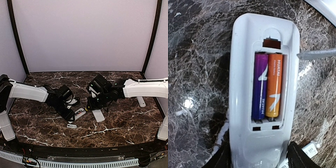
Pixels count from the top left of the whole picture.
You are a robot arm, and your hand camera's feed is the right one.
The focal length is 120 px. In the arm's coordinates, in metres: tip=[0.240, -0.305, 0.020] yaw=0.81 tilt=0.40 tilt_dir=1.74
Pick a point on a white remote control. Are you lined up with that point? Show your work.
White remote control: pixel (263, 136)
Going straight down, the gripper lands at: (259, 148)
Offset right in the image ≈ -0.001 m
Offset up in the image ≈ 0.020 m
Image right, in the arm's axes = (cos(yaw), sin(yaw)) = (cos(0.81), sin(0.81)) = (0.689, 0.724)
Image up, in the arm's axes = (-sin(yaw), cos(yaw)) = (-0.724, 0.689)
Move = offset right × image right + offset up × image up = -0.001 × (0.689, 0.724) + 0.020 × (-0.724, 0.689) = (-0.015, 0.013) m
Goal = tip + move = (0.240, -0.305) + (-0.015, 0.013) = (0.225, -0.292) m
Distance to move = √((-0.015)² + 0.013²) = 0.01985 m
Lined up (within 0.02 m)? 0.01985 < 0.02, so yes
